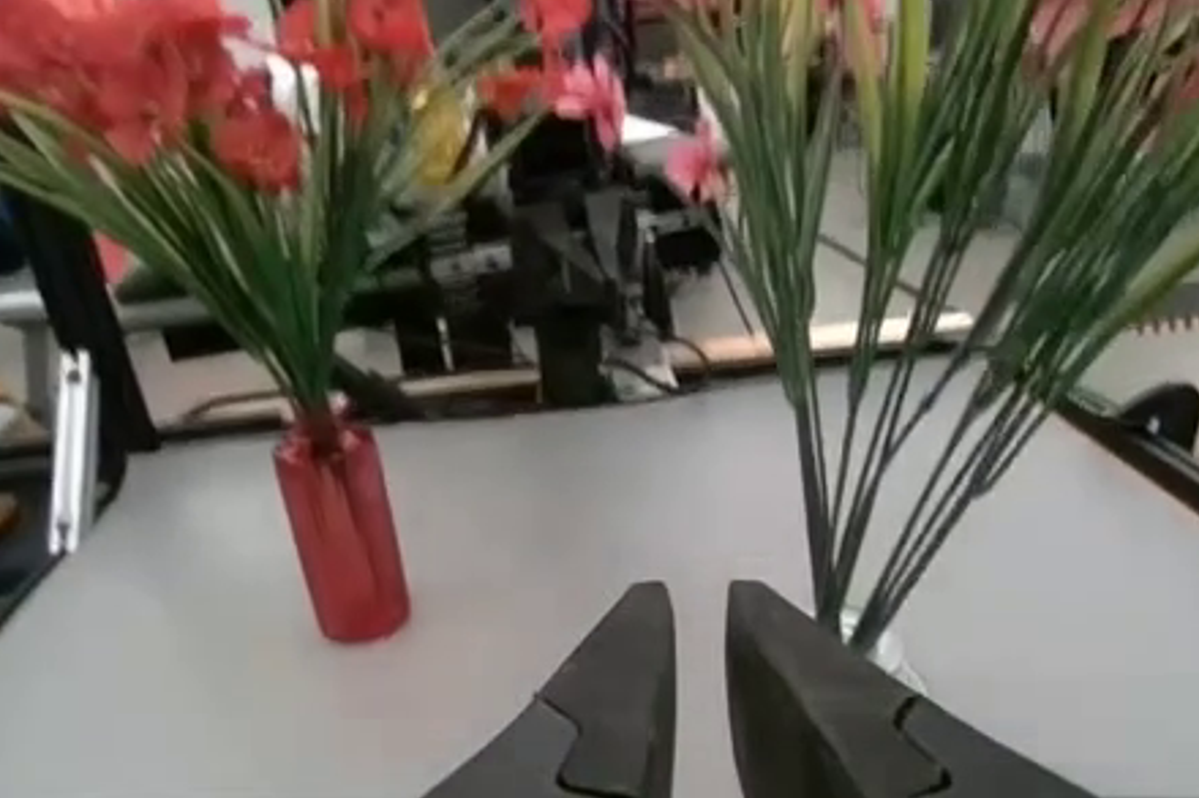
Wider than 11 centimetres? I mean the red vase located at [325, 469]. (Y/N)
N
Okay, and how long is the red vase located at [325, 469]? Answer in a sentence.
The longest side of the red vase located at [325, 469] is approximately 11.5 centimetres.
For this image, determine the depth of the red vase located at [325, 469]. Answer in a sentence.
The distance between the lens and the red vase located at [325, 469] is 44.5 centimetres.
